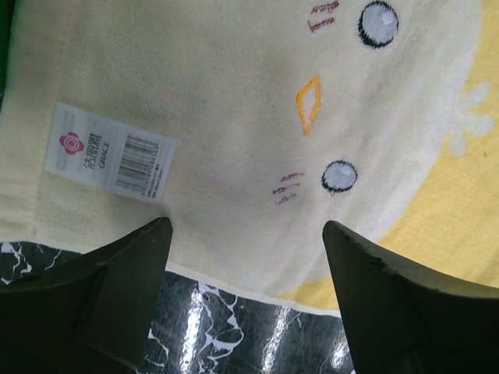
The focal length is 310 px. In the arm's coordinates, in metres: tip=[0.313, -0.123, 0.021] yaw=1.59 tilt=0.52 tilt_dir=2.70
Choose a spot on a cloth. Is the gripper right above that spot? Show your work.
Cloth: pixel (313, 112)
Where the gripper would land: (240, 216)
Gap right in the picture ≈ 0.037 m
Gap up in the picture ≈ 0.053 m
Picture right, in the arm's axes = (cos(yaw), sin(yaw)) = (cos(1.59), sin(1.59)) = (-0.019, 1.000)
Picture up, in the arm's axes = (-sin(yaw), cos(yaw)) = (-1.000, -0.019)
Move = gap right · picture right + gap up · picture up = 0.037 · (-0.019, 1.000) + 0.053 · (-1.000, -0.019) = (-0.054, 0.036) m
New position = tip + move = (0.313, -0.123) + (-0.054, 0.036) = (0.259, -0.087) m
Length of the move = √((-0.054)² + 0.036²) = 0.065 m
Lined up (within 0.02 m)? 0.065 ≥ 0.02, so no
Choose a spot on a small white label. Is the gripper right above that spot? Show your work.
Small white label: pixel (97, 151)
Where the gripper would land: (240, 216)
Gap right in the picture ≈ -0.063 m
Gap up in the picture ≈ 0.039 m
Picture right, in the arm's axes = (cos(yaw), sin(yaw)) = (cos(1.59), sin(1.59)) = (-0.019, 1.000)
Picture up, in the arm's axes = (-sin(yaw), cos(yaw)) = (-1.000, -0.019)
Move = gap right · picture right + gap up · picture up = -0.063 · (-0.019, 1.000) + 0.039 · (-1.000, -0.019) = (-0.038, -0.064) m
New position = tip + move = (0.313, -0.123) + (-0.038, -0.064) = (0.275, -0.187) m
Length of the move = √((-0.038)² + (-0.064)²) = 0.074 m
Lined up (within 0.02 m)? 0.074 ≥ 0.02, so no
